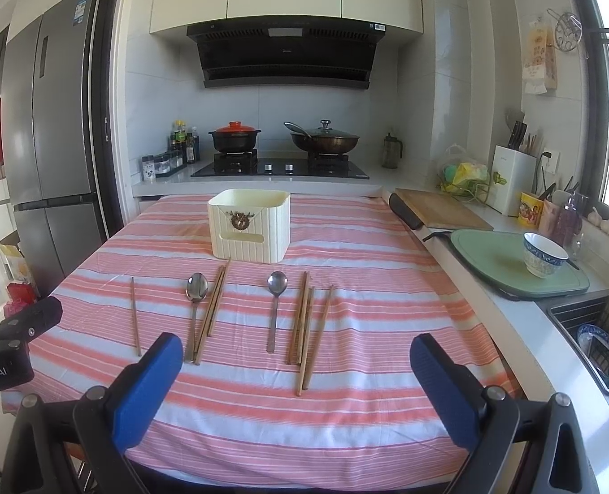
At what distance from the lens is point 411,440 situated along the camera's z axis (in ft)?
0.802

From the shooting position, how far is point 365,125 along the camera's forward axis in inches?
56.67

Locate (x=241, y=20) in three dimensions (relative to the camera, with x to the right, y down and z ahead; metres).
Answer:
(-0.264, -0.990, 0.875)

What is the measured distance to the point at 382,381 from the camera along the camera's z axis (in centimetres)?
31.7

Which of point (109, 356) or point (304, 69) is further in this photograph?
point (304, 69)

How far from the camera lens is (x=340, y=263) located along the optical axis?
0.589 metres

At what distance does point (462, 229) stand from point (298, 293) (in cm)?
45.6

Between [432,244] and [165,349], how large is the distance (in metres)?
0.636

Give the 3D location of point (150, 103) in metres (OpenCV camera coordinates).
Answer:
(-0.724, -0.689, 1.031)

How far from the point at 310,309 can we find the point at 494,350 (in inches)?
12.49

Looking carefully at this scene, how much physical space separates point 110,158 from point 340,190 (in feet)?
3.048

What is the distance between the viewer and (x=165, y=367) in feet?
0.293

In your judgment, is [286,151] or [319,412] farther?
[286,151]

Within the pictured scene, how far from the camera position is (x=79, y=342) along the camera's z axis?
12.41 inches

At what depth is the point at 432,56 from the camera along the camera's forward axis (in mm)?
873

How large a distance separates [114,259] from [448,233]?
31.58 inches

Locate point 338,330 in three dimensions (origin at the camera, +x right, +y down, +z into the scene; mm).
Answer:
(53, 128, 408)

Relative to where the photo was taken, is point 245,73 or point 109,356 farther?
point 245,73

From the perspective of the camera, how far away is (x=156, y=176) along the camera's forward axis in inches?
42.49

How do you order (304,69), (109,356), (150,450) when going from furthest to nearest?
1. (304,69)
2. (109,356)
3. (150,450)

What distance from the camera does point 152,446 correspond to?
0.745ft

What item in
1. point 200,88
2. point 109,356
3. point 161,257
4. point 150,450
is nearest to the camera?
point 150,450

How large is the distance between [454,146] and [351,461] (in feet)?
3.828
